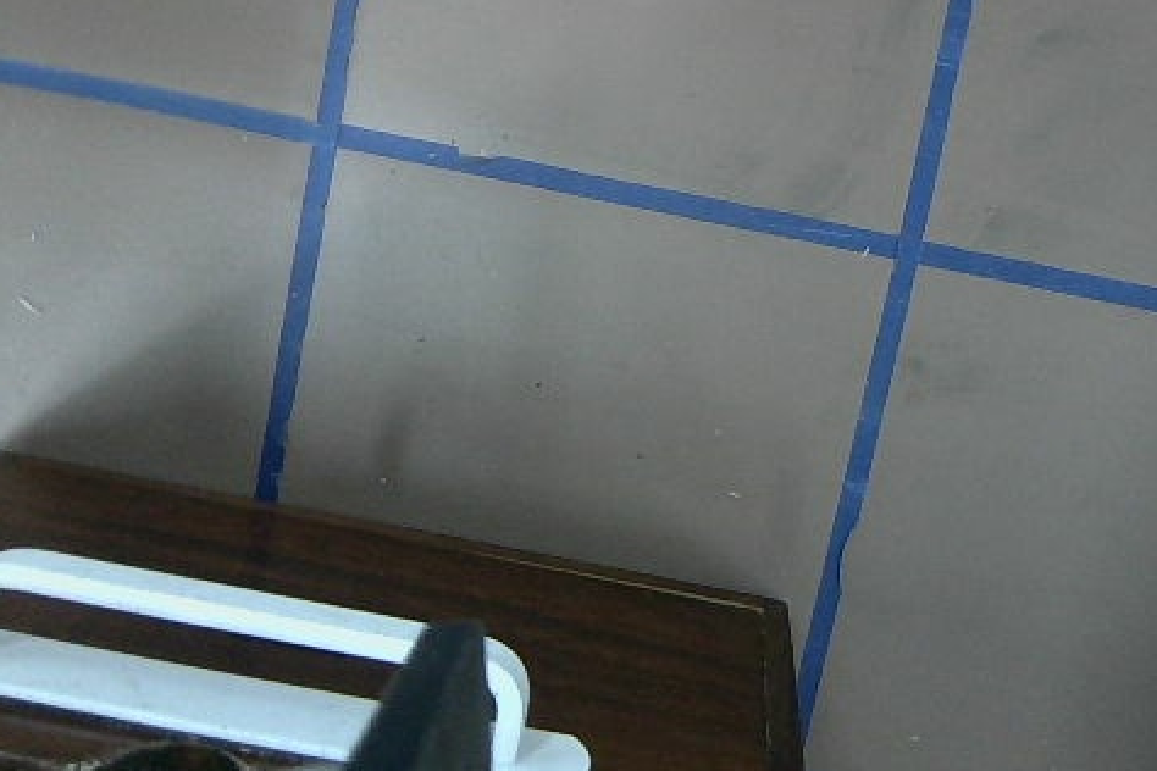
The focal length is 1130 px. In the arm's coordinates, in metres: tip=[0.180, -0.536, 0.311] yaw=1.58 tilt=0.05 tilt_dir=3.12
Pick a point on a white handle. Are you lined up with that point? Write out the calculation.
White handle: at (308, 723)
Spot straight below the gripper: (775, 327)
Error right in the picture ≈ -0.138 m
Error up in the picture ≈ -0.088 m
Picture right, in the arm's axes = (cos(yaw), sin(yaw)) = (cos(1.58), sin(1.58)) = (-0.009, 1.000)
Picture up, in the arm's axes = (-sin(yaw), cos(yaw)) = (-1.000, -0.009)
Move = error right × picture right + error up × picture up = -0.138 × (-0.009, 1.000) + (-0.088) × (-1.000, -0.009) = (0.089, -0.137) m
Goal = tip + move = (0.180, -0.536) + (0.089, -0.137) = (0.269, -0.673) m
Distance to move = √(0.089² + (-0.137)²) = 0.163 m
Lined up (within 0.02 m)? 0.163 ≥ 0.02, so no
